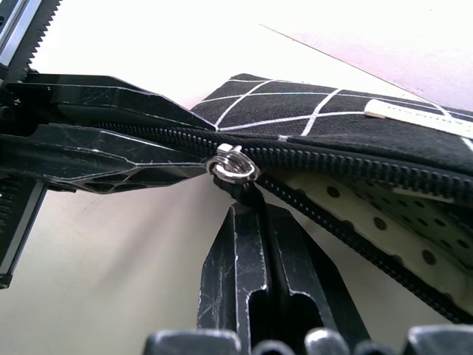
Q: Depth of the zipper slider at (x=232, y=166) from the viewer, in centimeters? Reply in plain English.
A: Seen from the camera, the zipper slider at (x=232, y=166) lies at a depth of 7.5 centimeters.
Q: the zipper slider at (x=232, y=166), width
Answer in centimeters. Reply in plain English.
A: To grasp the zipper slider at (x=232, y=166), the gripper must open about 1.2 centimeters.
